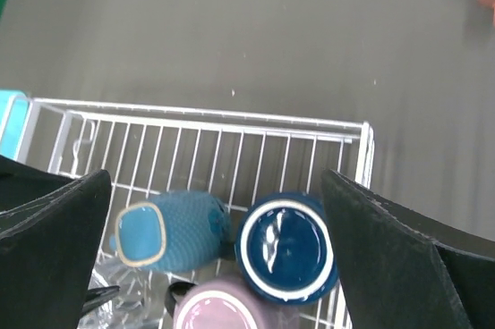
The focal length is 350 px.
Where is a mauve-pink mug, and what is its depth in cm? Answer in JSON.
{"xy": [220, 309], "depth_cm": 26.8}
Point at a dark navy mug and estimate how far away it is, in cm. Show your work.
Pixel: (284, 251)
Opposite edges: (271, 195), (296, 304)
Size in the image = sqrt((296 - 271)^2 + (304 - 195)^2) = 112 px
Physical size ≈ 7.9 cm
Distance = focal length * physical size / size in the image = 350 * 7.9 / 112 = 24.7 cm
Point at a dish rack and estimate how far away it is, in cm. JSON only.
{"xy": [240, 156], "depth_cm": 42.9}
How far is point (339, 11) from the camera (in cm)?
42.1
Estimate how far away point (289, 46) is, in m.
0.44
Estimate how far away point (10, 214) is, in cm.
9.4
